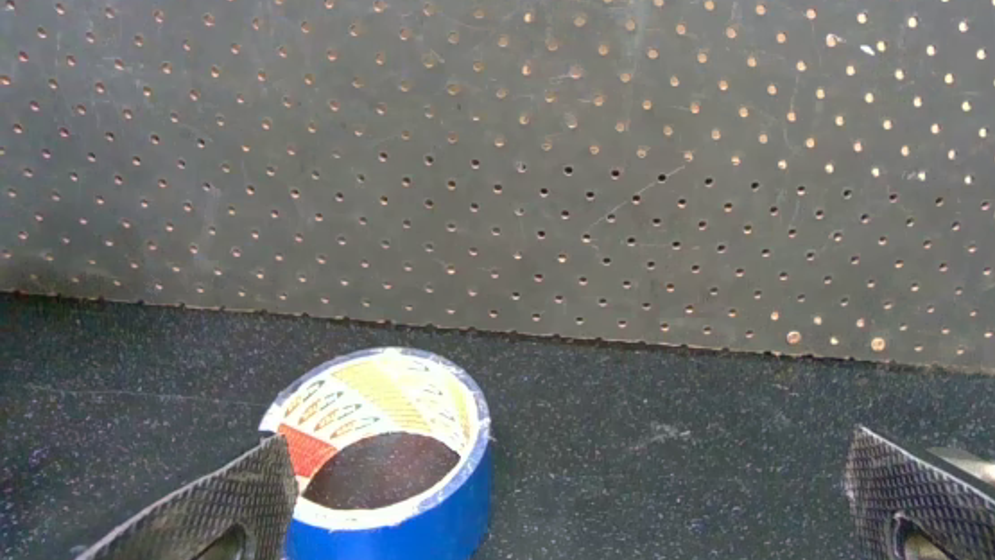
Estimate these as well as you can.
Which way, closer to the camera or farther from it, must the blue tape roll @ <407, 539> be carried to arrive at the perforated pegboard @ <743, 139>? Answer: farther
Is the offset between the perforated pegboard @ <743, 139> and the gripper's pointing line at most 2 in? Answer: no
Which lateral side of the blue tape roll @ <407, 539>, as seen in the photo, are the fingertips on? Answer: right
